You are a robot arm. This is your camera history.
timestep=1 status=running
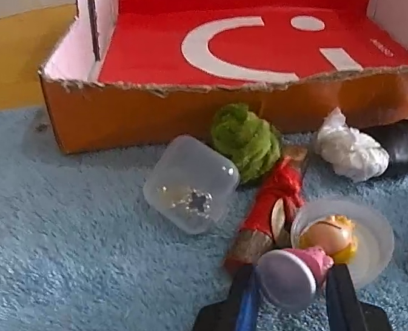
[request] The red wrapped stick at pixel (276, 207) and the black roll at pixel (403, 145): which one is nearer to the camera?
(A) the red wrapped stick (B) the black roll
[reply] (A)
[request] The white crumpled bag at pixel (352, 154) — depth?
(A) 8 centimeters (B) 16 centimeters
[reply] (B)
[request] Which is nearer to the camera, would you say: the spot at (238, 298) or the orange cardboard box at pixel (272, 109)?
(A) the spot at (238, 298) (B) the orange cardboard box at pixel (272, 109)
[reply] (A)
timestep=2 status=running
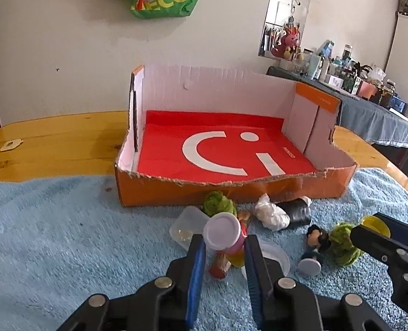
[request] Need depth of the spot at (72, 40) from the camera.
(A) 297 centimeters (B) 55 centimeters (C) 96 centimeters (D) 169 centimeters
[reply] (C)
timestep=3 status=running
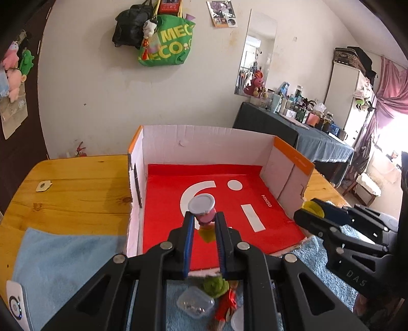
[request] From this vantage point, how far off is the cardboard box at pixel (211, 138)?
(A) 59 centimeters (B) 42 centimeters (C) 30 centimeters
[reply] (C)
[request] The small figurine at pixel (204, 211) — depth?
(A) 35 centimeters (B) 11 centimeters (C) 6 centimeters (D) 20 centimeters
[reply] (B)
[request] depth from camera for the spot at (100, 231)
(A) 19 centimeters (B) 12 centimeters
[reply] (A)
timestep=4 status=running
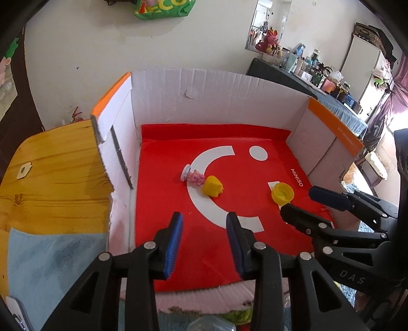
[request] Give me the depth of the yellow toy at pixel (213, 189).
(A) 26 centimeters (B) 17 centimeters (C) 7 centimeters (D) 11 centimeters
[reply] (B)
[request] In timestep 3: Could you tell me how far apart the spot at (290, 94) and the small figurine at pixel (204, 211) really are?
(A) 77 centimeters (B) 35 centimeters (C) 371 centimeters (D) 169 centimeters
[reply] (D)
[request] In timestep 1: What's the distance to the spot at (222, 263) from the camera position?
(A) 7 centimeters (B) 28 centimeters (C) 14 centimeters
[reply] (C)
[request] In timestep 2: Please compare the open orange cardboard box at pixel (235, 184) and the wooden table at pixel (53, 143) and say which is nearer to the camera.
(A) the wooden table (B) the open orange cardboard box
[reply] (B)
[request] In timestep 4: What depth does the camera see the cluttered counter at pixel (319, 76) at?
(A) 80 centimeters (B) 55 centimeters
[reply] (A)
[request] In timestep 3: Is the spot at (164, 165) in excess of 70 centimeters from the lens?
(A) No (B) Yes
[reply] (A)
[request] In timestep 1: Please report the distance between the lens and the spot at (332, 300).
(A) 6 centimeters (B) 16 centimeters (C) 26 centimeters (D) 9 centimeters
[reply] (D)
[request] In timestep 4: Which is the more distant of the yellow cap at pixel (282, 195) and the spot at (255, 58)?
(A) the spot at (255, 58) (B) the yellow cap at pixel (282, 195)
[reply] (A)
